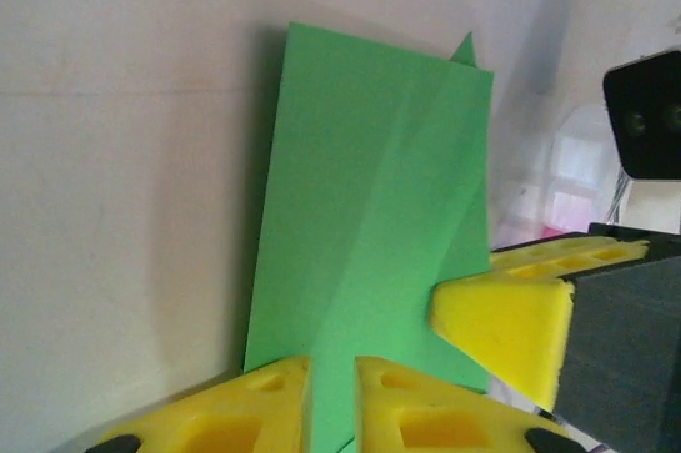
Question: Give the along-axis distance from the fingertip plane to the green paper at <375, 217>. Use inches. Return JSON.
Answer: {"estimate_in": 1.2}

